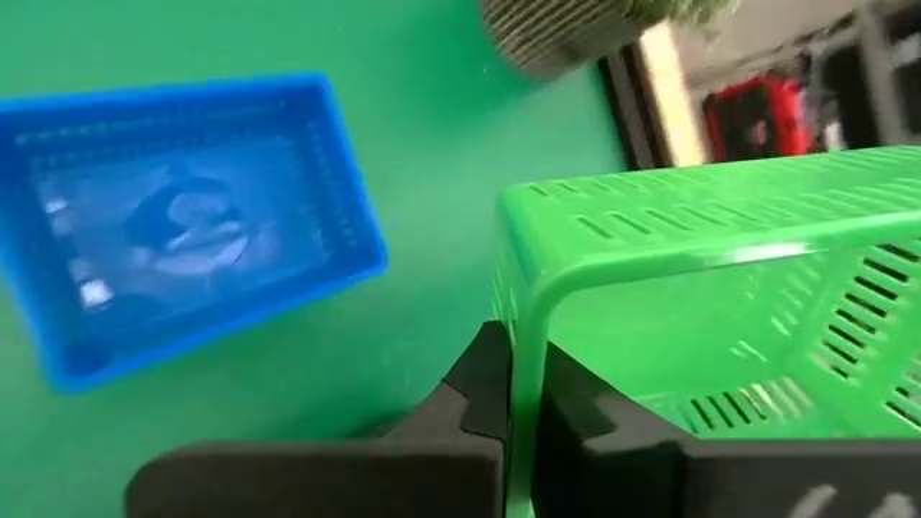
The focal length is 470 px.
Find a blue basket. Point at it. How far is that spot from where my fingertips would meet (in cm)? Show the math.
Where the fingertips would meet: at (507, 344), depth ≈ 11.0 cm
Blue basket: at (187, 216), depth ≈ 25.6 cm
Forward = object depth - fingertip depth = 25.6 - 11.0 = 14.6 cm
Right of the fingertips ≈ -16.3 cm
Down from the fingertips ≈ -4.5 cm
Distance = sqrt(forward^2 + right^2 + down^2) = sqrt(14.6^2 + (-16.3)^2 + (-4.5)^2) = 22.3 cm
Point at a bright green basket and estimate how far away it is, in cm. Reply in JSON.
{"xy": [717, 279], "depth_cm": 16.2}
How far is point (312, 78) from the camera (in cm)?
24.4
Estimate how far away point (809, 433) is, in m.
0.16
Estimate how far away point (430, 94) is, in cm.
37.3
